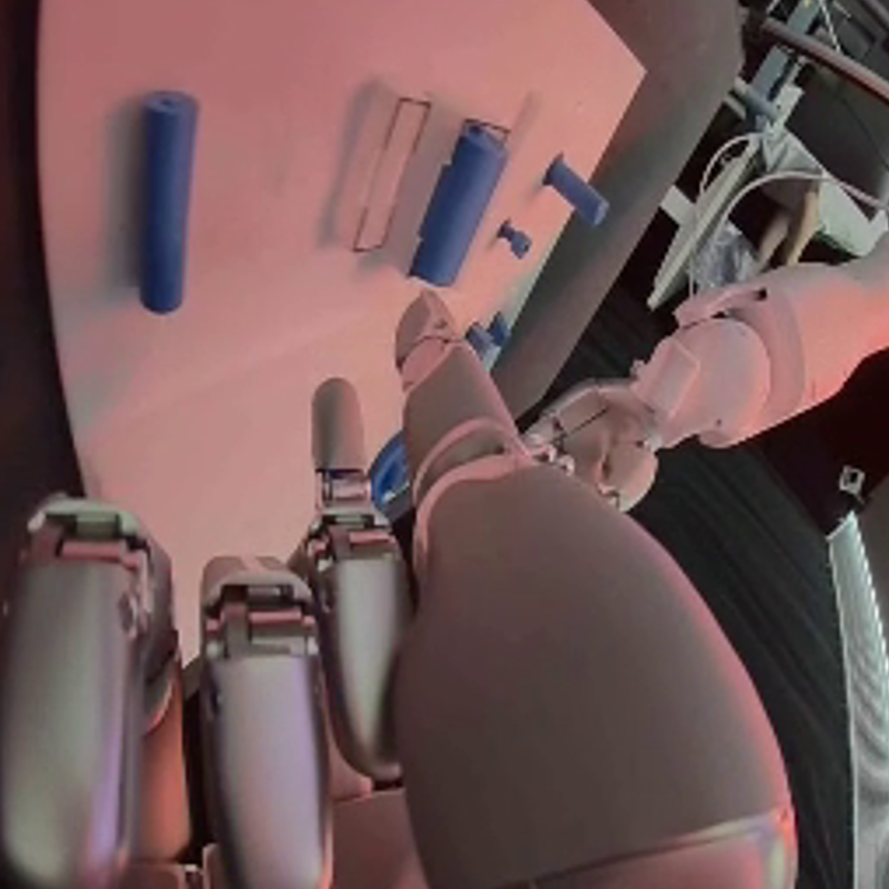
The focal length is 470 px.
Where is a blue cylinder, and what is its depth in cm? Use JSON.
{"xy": [173, 117], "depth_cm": 8.7}
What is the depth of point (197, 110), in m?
0.093
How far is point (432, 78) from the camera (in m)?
0.157
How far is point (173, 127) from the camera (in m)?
0.089
